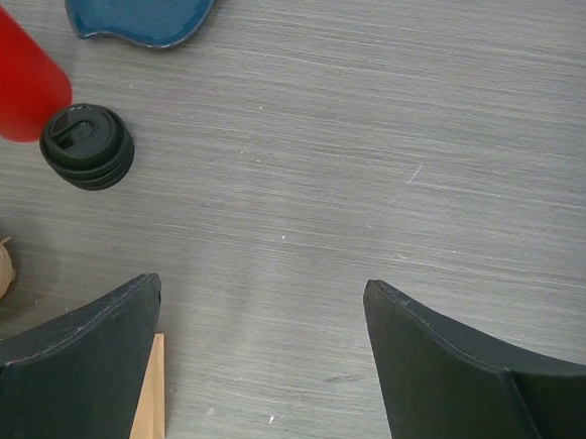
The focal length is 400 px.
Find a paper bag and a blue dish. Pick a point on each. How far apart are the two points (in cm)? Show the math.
Paper bag: pixel (148, 428), depth ≈ 36.0 cm
Blue dish: pixel (157, 24), depth ≈ 45.5 cm
Difference in the image plane ≈ 42.4 cm
Depth difference = 45.5 − 36.0 = 9.5 cm
Distance = √(difference in the image plane² + depth difference²) = √(42.4² + 9.5²) = 43.5 cm
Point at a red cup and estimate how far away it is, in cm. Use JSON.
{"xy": [2, 81], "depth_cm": 35.8}
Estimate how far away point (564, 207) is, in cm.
44.4
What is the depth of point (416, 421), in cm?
10.0
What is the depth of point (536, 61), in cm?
46.5
